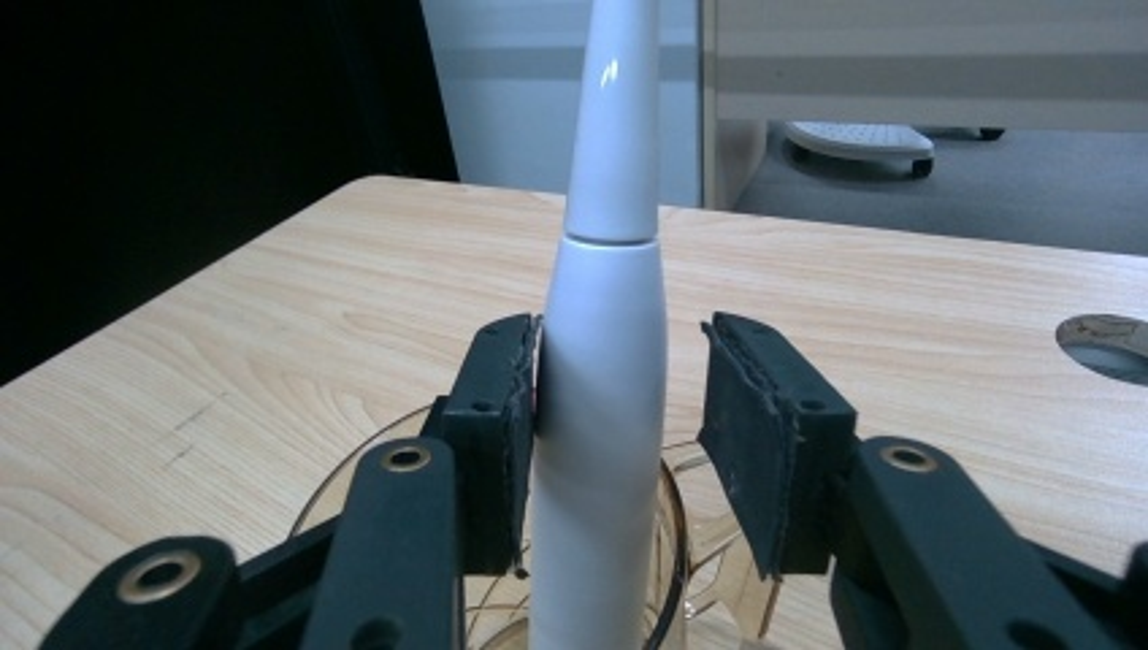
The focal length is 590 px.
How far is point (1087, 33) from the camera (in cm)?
92.1
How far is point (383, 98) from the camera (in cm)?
127.8
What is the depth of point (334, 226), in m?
0.47
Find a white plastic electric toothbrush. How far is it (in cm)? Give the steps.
Location: (605, 337)
Edge pixels: (542, 321), (664, 329)
Size in pixels = √((664 - 542)² + (329 - 321)²) = 122 px
Real size ≈ 1.9 cm
Depth = focal length · real size / size in pixels = 590 · 1.9 / 122 = 9.2 cm
